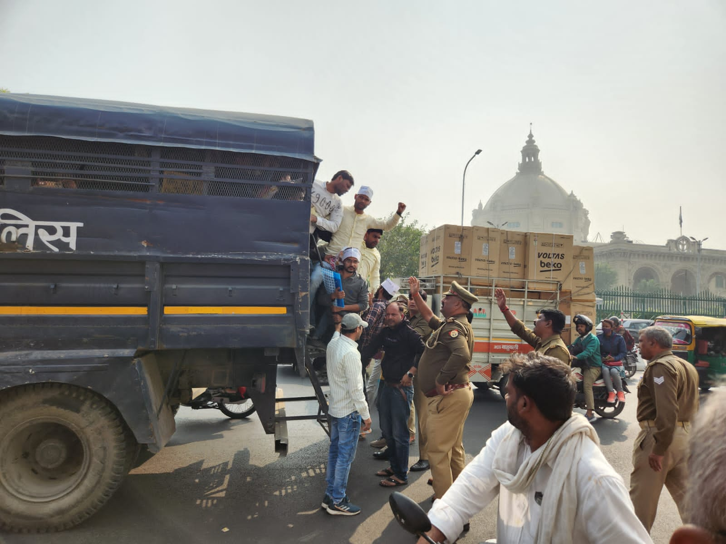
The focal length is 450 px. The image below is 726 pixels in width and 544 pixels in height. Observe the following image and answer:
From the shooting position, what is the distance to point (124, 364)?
338 cm

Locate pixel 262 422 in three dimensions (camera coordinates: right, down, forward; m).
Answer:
(-0.91, 1.36, 4.07)

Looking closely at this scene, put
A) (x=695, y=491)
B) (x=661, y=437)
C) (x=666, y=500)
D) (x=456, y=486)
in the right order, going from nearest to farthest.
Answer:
(x=695, y=491) < (x=456, y=486) < (x=661, y=437) < (x=666, y=500)

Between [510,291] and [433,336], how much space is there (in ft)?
15.5

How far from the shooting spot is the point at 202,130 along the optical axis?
3.63 meters

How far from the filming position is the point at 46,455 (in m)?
3.53

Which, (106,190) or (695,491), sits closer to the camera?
(695,491)

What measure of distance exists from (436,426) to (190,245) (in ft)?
8.43

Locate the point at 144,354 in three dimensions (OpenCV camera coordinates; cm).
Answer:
(-172, 65, 356)

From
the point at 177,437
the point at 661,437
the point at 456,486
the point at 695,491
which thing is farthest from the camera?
the point at 177,437

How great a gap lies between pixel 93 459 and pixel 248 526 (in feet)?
4.26

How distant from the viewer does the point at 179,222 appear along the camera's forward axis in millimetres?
3549

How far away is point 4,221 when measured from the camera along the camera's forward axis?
10.7 ft

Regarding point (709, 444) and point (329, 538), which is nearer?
point (709, 444)

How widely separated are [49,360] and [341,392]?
2.21 meters

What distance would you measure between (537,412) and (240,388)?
10.7 feet

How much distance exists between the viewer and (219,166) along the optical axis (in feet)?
12.1

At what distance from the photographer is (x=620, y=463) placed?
541cm

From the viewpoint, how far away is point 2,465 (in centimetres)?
335

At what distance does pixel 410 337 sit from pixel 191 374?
2.18 metres

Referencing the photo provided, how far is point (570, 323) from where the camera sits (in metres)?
8.66

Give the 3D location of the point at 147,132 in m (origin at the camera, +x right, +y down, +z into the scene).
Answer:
(-1.69, -1.10, 3.54)

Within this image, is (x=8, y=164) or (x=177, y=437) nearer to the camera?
(x=8, y=164)
